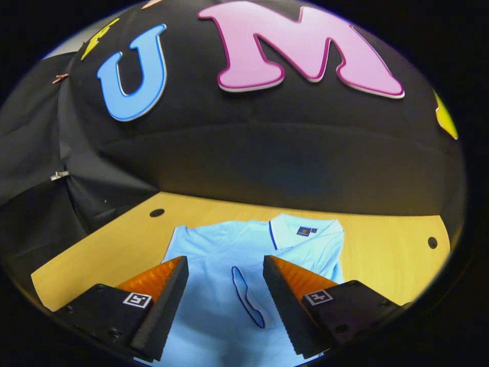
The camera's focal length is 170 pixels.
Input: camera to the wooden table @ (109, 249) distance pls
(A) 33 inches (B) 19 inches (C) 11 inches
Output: (C) 11 inches
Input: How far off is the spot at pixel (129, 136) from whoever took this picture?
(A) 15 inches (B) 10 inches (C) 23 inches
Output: (A) 15 inches
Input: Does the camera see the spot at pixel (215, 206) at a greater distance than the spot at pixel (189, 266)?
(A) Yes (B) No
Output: (A) Yes
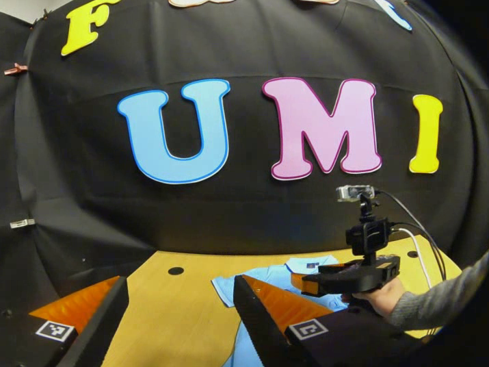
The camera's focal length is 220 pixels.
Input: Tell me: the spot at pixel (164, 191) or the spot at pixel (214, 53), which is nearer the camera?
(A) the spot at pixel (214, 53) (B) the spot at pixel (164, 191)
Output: (A) the spot at pixel (214, 53)
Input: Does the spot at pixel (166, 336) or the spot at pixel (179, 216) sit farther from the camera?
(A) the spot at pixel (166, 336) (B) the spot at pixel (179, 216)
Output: (B) the spot at pixel (179, 216)
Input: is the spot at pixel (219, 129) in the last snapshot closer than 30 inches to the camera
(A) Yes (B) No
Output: (A) Yes
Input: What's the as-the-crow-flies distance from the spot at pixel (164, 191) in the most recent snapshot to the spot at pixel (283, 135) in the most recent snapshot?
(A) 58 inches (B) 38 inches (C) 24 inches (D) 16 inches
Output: (D) 16 inches
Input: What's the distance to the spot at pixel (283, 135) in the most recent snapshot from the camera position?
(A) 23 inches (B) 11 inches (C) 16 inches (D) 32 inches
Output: (A) 23 inches
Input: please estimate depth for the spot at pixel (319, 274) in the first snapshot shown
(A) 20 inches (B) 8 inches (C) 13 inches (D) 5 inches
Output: (B) 8 inches
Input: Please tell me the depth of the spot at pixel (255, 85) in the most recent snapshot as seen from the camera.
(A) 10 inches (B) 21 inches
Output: (B) 21 inches
